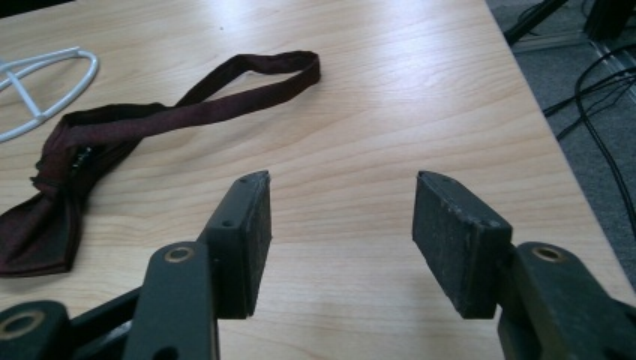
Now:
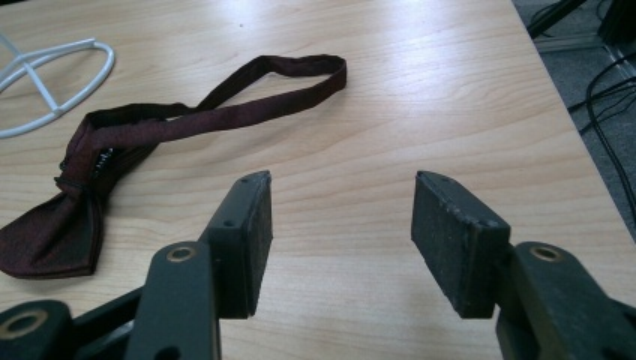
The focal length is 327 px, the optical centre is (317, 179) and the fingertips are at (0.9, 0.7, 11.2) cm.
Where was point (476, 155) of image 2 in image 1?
[443, 139]
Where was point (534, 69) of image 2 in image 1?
[501, 56]
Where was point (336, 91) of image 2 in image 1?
[310, 85]
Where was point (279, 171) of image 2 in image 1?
[253, 164]
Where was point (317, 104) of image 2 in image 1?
[291, 98]
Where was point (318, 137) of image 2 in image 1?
[292, 129]
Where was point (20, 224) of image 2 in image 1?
out of view
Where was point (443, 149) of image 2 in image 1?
[411, 135]
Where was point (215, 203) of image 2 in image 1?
[192, 197]
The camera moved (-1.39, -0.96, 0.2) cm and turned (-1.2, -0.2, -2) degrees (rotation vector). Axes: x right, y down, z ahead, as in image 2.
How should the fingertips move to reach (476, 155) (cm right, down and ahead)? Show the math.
Match in image 1: (443, 139)
Lens distortion: small
With the camera's turn undone = (443, 139) rotated by (1.2, 0.2, 2) degrees = (446, 136)
Disparity in x = 446 - 476 = -30 px
Pixels from centre = 446 - 317 = 129 px
Depth = (focal length × move right - pixels from centre × move ahead) / disparity = (327 × (-1.39) - 129 × 0.2) / (-30) = (-454.53 - 25.8) / (-30) = -480.33 / (-30) = 16.0 cm
Right of the camera = (x - centre x) × depth / focal length = (476 - 317) × 16.0 / 327 = 7.8 cm
Down from the camera = (y - centre y) × depth / focal length = (155 - 179) × 16.0 / 327 = -1.2 cm
Offset = (right, down, depth) - fingertips = (7.8, -1.2, 16.0) - (0.9, 0.7, 11.2) = (6.9, -1.9, 4.8) cm
Would the fingertips close on that exact spot? no
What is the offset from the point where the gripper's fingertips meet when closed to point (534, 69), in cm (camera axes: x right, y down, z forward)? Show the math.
Match in image 1: (501, 56)
Lens distortion: small
With the camera's turn undone = (501, 56) rotated by (1.2, 0.2, 2) degrees = (508, 54)
Disparity in x = 508 - 534 = -26 px
Pixels from centre = 508 - 317 = 191 px
Depth = (focal length × move right - pixels from centre × move ahead) / disparity = (327 × (-1.39) - 191 × 0.2) / (-26) = (-454.53 - 38.2) / (-26) = -492.73 / (-26) = 19.0 cm
Right of the camera ≈ 12.8 cm
Down from the camera ≈ -6.5 cm
Offset = (right, down, depth) - fingertips = (12.8, -6.5, 19.0) - (0.9, 0.7, 11.2) = (11.9, -7.2, 7.8) cm
Would the fingertips close on that exact spot? no
